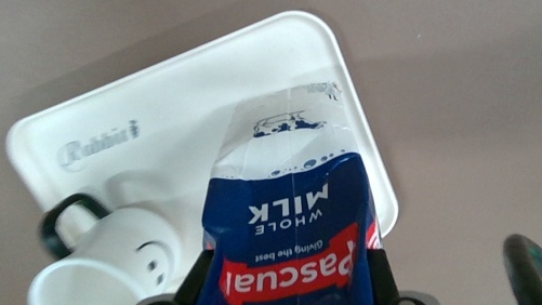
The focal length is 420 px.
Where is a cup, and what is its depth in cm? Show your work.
Location: (121, 264)
Edges: (57, 260), (169, 282)
Apparent size = sqrt((169 - 57)**2 + (282 - 260)**2) = 114 px
Real size ~ 8.8 cm
Distance from the camera = focal length * real size / apparent size = 420 * 8.8 / 114 = 32.4 cm
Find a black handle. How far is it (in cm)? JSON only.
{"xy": [56, 248], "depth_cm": 32.0}
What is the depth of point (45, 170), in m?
0.378
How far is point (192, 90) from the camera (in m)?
0.352
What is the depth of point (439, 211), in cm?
38.6
